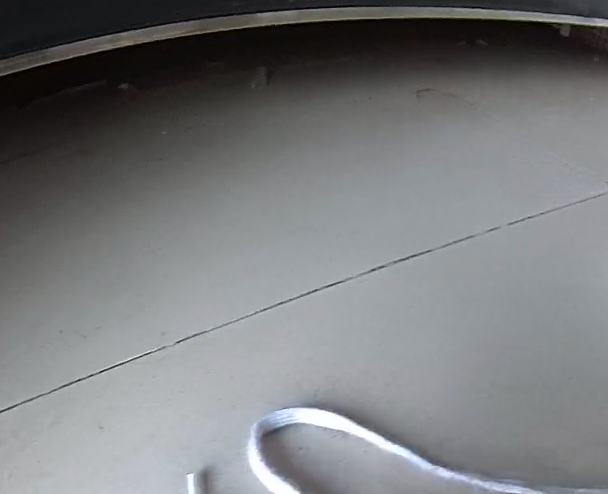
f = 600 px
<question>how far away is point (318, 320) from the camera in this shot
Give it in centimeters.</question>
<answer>It's 35.2 cm away.</answer>
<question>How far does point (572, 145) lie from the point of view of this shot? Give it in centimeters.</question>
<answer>About 62.0 cm from the camera.</answer>
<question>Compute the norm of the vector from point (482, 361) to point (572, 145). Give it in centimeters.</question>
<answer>~39.2 cm</answer>
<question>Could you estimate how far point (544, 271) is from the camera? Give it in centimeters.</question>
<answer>Somewhere near 41.5 cm.</answer>
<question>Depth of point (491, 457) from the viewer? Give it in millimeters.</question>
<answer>275 mm or so.</answer>
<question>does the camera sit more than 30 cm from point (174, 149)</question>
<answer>yes</answer>
